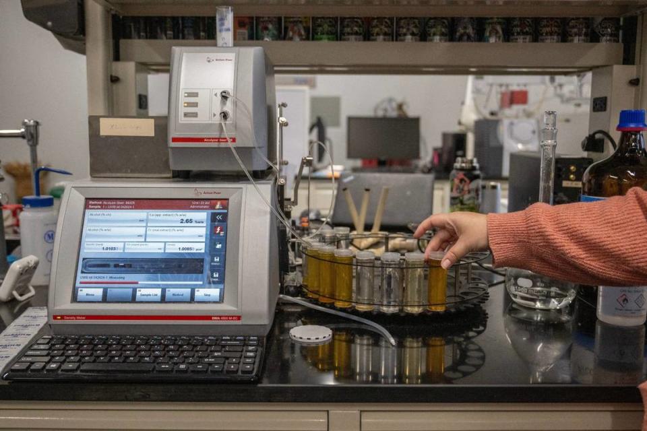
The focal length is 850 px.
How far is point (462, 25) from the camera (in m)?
1.732
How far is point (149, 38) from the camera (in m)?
1.765
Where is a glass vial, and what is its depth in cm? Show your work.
Location: (343, 277)
Endpoints: (343, 308), (344, 248)
Apparent span = sqrt((344 - 343)^2 + (308 - 248)^2) = 60 px
Actual span ≈ 10.0 cm
Distance = focal length * actual span / apparent span = 850 * 10.0 / 60 = 141.7 cm
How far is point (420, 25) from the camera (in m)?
1.758
